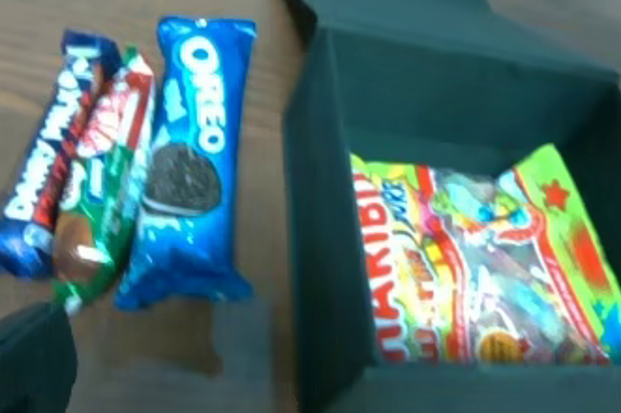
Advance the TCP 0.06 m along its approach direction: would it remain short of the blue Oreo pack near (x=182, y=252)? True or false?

true

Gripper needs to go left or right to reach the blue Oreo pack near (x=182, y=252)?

left

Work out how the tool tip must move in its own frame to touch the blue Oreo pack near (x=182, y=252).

left: 0.069 m / down: 0.091 m / forward: 0.135 m

